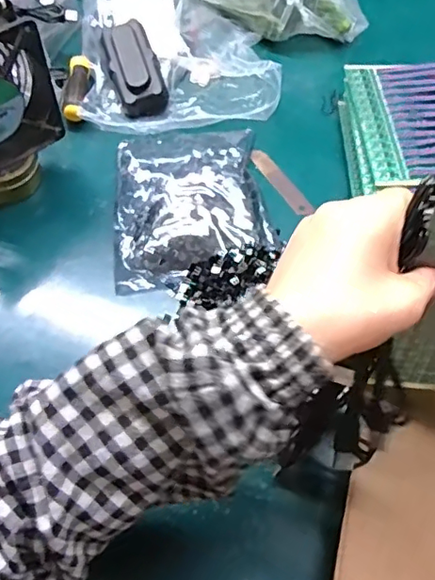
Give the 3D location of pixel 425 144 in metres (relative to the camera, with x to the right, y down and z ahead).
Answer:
(0.197, -0.138, 0.512)

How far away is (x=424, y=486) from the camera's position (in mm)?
354

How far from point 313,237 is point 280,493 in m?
0.20

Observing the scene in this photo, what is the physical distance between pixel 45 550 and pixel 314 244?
19.9 cm

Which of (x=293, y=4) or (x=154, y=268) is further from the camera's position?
(x=293, y=4)

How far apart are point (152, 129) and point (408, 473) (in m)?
0.40

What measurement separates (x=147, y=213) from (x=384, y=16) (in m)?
0.41

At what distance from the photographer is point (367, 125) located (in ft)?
1.71

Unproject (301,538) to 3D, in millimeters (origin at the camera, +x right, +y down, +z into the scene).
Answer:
(57, 167, 370)

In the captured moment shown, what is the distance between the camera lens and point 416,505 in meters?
0.35

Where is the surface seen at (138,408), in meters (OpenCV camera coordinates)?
(-0.037, 0.056, 0.259)

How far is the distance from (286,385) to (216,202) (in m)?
0.26

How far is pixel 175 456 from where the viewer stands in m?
0.27

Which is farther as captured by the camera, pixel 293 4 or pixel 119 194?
pixel 293 4

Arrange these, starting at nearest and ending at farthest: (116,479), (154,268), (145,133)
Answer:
(116,479) < (154,268) < (145,133)

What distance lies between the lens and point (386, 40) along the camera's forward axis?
0.63 metres

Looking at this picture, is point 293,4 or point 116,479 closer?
point 116,479

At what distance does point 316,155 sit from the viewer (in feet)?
1.83

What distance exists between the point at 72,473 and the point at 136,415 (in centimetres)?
4.0

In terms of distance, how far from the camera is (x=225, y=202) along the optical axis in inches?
18.94

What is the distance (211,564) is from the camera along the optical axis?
0.37 metres

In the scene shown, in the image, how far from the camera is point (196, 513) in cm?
37.3

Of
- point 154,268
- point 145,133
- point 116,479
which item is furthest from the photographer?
point 145,133
